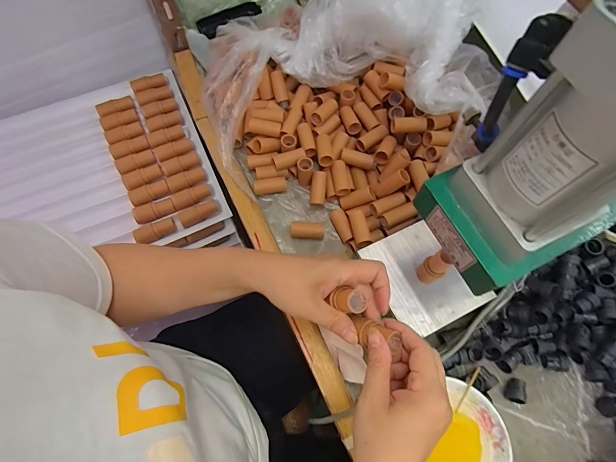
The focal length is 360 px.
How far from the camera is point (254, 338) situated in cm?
53.3

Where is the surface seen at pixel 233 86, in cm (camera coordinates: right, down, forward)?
(-10.0, -19.6, 48.5)

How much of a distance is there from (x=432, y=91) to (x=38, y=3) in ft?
1.863

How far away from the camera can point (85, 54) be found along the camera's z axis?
1.993 ft

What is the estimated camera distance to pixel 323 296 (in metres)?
0.335

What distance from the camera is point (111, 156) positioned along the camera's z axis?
0.557 metres

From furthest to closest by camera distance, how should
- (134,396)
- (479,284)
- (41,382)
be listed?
(479,284) → (134,396) → (41,382)

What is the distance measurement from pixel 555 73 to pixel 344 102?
39.1 cm

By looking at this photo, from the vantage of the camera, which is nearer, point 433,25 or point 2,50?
point 433,25

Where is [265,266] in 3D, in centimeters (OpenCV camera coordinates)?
(-4.0, 3.4, 33.7)

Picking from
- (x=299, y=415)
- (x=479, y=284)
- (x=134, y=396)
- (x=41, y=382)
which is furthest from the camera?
(x=299, y=415)

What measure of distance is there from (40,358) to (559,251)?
13.33 inches

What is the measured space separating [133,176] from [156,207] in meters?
0.061

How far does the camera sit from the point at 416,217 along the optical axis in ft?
1.554

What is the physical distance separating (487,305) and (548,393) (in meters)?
0.126

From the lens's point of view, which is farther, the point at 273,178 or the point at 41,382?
the point at 273,178

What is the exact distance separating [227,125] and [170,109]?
169mm

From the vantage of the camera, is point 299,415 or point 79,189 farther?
point 299,415

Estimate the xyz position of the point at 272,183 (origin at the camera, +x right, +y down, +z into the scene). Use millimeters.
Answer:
(-50, -66, 503)

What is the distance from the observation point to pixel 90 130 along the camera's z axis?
575 millimetres

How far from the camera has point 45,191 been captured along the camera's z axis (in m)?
0.540

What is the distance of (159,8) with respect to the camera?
511 mm

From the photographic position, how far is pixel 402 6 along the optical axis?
0.445 meters
